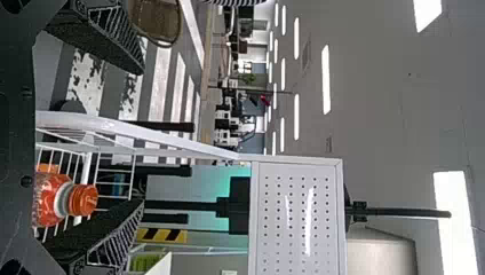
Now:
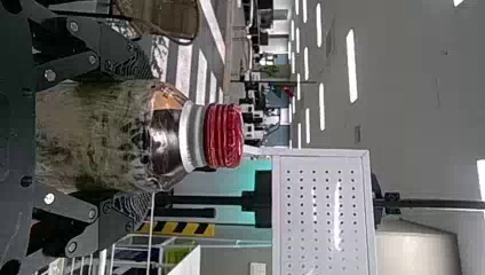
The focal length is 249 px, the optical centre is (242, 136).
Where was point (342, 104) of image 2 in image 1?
[316, 116]
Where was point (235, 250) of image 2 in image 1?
[206, 257]
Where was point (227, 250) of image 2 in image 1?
[198, 257]
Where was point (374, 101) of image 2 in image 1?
[345, 114]
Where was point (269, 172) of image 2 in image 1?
[245, 178]
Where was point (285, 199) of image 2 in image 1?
[262, 205]
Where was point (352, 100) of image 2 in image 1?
[325, 112]
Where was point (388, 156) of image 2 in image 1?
[357, 166]
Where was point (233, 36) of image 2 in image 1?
[213, 41]
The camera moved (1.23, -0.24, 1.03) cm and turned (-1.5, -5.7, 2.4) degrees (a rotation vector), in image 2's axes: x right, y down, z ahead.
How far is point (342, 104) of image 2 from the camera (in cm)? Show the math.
In image 1: (316, 116)
Lens distortion: small
Corrected for the turn = (316, 116) rotated by (1.5, 5.7, -2.4) degrees = (343, 105)
Disparity in x = 343 − 342 = 1 px, too small to triangulate
Depth by eye ≈ 480.3 cm
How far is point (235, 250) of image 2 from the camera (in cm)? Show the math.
In image 1: (206, 257)
Lens distortion: small
Corrected for the turn = (206, 257) rotated by (1.5, 5.7, -2.4) degrees = (236, 249)
Disparity in x = 236 − 235 = 1 px, too small to triangulate
Depth by eye ≈ 208.0 cm
